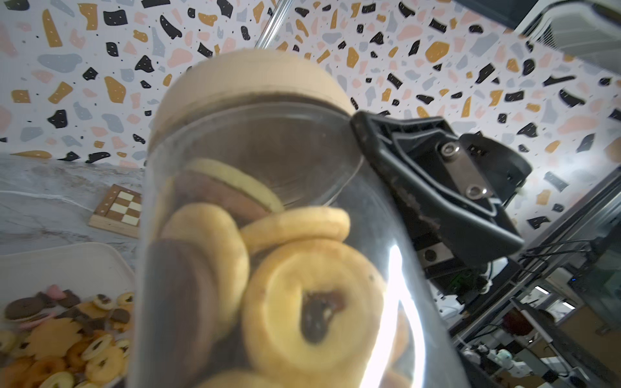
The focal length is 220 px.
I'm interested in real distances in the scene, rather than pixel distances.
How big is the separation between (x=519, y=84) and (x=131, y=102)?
3.379 ft

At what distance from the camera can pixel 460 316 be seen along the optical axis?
1.962ft

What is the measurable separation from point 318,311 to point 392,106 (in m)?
0.746

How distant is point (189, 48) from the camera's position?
597mm

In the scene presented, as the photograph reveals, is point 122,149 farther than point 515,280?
Yes

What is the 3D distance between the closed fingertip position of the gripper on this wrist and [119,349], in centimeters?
34.9

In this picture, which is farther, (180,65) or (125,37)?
(180,65)

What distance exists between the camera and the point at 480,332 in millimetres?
567

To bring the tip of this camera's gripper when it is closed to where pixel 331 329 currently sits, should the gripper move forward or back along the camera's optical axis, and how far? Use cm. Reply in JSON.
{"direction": "back", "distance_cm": 4.3}

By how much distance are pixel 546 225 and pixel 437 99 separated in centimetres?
42.6

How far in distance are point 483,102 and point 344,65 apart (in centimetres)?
41.8

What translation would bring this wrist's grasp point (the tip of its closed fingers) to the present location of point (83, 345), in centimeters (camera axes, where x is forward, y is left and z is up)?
(17.2, 27.7, -11.5)

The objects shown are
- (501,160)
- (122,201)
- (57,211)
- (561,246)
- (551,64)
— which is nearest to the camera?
(501,160)

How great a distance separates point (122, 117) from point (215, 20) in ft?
1.153

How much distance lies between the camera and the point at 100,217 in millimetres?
413

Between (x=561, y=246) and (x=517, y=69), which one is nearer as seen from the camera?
(x=561, y=246)

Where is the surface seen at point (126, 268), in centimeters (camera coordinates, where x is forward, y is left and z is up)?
(39.4, 32.8, -11.3)

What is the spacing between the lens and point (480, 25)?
60.5 cm

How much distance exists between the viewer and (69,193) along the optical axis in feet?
1.457

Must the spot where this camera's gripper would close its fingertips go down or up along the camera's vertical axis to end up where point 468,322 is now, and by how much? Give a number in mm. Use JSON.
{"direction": "down", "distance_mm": 247}

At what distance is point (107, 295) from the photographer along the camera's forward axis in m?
0.343

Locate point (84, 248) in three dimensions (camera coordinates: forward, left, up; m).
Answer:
(0.372, 0.381, -0.074)

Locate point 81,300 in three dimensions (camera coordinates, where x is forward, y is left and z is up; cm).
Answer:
(31.7, 33.0, -13.5)

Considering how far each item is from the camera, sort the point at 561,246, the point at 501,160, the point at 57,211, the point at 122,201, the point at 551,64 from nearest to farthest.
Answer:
the point at 501,160 → the point at 57,211 → the point at 122,201 → the point at 561,246 → the point at 551,64

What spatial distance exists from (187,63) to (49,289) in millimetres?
574

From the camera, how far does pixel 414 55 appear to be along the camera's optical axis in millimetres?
654

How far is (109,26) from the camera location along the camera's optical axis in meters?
0.456
